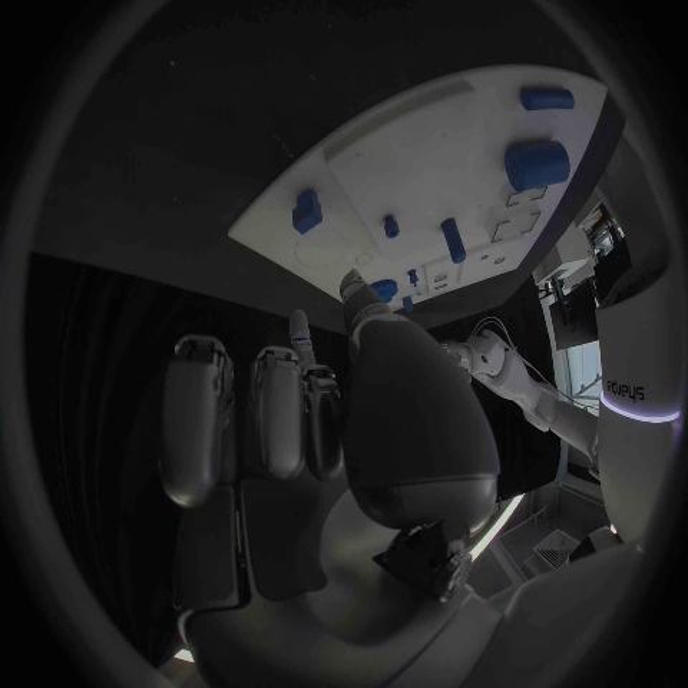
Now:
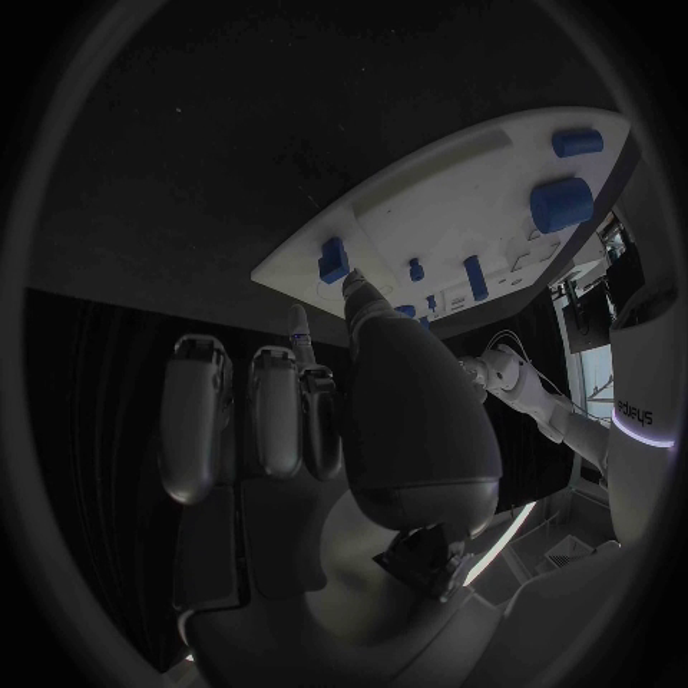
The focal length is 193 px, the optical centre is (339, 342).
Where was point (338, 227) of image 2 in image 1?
[312, 177]
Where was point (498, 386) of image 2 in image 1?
[482, 371]
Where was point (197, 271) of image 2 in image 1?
[176, 227]
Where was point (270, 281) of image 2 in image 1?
[246, 239]
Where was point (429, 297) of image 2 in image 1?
[410, 271]
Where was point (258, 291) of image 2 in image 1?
[235, 250]
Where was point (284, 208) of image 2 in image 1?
[260, 158]
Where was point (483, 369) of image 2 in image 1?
[468, 353]
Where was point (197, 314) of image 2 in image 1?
[176, 280]
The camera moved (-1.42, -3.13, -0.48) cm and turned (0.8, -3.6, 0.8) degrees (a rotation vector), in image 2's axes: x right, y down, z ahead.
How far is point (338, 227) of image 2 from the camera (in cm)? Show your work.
In image 1: (312, 177)
Lens distortion: too large to triangulate
Depth ≈ 13.8 cm
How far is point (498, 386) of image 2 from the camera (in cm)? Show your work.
In image 1: (482, 371)
Lens distortion: too large to triangulate
Depth ≈ 37.7 cm
